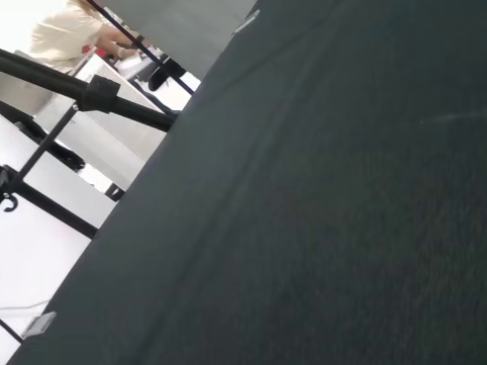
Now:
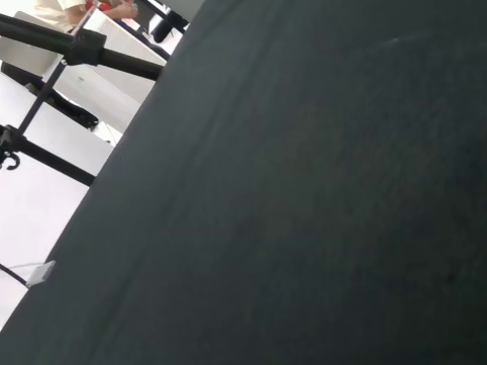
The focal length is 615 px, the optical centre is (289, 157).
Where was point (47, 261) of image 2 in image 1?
[46, 312]
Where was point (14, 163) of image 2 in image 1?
[12, 205]
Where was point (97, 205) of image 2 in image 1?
[105, 255]
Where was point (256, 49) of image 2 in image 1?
[284, 109]
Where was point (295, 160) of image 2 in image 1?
[342, 229]
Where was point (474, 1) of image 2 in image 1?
out of view
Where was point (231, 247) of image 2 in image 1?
[272, 316]
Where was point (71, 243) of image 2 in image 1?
[73, 294]
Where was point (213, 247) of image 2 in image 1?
[250, 314]
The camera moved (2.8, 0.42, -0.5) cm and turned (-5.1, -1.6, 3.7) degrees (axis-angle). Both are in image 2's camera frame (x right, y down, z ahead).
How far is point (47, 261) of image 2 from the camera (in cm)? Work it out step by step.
In image 1: (46, 312)
Lens distortion: small
Without the rotation = (46, 312) rotated by (5.1, 1.6, -3.7) degrees = (78, 268)
Parallax in x = 78 - 47 = 31 px
Pixels from centre = 78 - 289 = -211 px
Depth = (focal length * move right - pixels from centre * move ahead) / parallax = (615 * 2.8 - (-211) * (-0.5)) / 31 = (1722 - 105.5) / 31 = 1616.5 / 31 = 52.1 cm
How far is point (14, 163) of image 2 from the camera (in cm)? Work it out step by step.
In image 1: (12, 205)
Lens distortion: small
Without the rotation = (12, 205) rotated by (5.1, 1.6, -3.7) degrees = (35, 167)
Parallax in x = 35 - 14 = 21 px
Pixels from centre = 35 - 289 = -254 px
Depth = (focal length * move right - pixels from centre * move ahead) / parallax = (615 * 2.8 - (-254) * (-0.5)) / 21 = (1722 - 127) / 21 = 1595 / 21 = 76.0 cm
